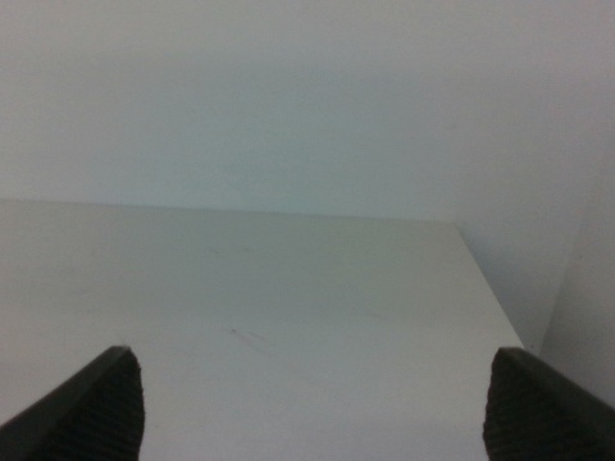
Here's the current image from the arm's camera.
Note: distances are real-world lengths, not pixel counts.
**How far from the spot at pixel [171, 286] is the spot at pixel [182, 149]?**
Best guess: 18.2 cm.

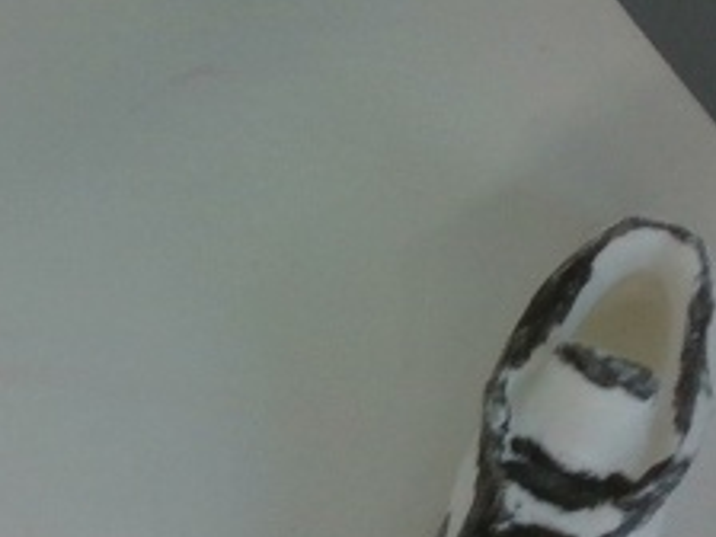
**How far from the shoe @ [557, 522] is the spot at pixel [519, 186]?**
Best guess: 12.5 cm.

